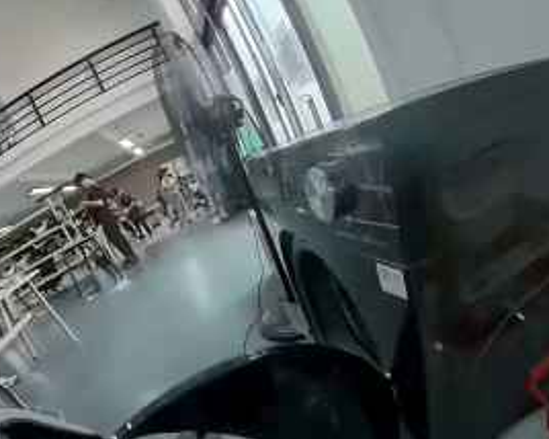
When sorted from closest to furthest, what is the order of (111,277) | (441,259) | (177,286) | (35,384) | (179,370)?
(441,259) < (179,370) < (35,384) < (177,286) < (111,277)

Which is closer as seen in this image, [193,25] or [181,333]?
[181,333]

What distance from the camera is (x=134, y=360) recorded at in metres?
1.63

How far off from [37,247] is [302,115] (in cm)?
401.1

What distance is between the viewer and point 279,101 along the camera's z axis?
296.0cm

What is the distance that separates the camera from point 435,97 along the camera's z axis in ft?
0.86

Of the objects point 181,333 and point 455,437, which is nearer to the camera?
point 455,437

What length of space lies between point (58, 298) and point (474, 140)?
4747mm

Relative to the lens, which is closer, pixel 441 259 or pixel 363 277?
pixel 441 259

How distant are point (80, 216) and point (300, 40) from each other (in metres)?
3.48

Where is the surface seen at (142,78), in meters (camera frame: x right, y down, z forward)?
(-1.800, -2.099, 4.140)

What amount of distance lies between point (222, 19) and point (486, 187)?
3785mm

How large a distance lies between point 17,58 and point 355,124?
17.568ft

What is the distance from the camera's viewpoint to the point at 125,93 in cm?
410.9

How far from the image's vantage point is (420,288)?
0.28 m

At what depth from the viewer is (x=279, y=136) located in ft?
10.96

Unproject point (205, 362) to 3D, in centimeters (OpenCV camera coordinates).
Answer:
(-32.8, 71.3, 141.4)

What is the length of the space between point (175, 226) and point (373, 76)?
153.92 inches

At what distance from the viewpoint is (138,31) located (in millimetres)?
3986

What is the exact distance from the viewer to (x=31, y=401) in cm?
144.4

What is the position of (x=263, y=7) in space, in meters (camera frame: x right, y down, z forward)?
(-0.025, -1.728, 2.389)

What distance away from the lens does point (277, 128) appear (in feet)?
10.76

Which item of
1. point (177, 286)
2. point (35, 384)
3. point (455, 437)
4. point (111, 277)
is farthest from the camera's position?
point (111, 277)
